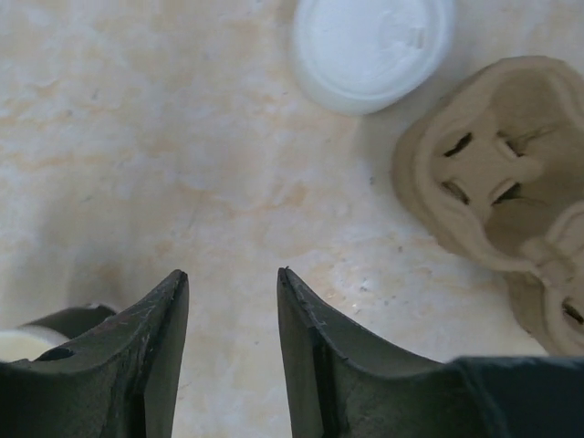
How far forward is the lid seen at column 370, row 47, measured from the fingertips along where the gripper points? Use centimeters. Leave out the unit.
16.3

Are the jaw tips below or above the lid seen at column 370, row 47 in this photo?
below

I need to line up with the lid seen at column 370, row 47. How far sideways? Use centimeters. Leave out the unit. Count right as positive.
8.4

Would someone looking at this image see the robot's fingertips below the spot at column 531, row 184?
yes

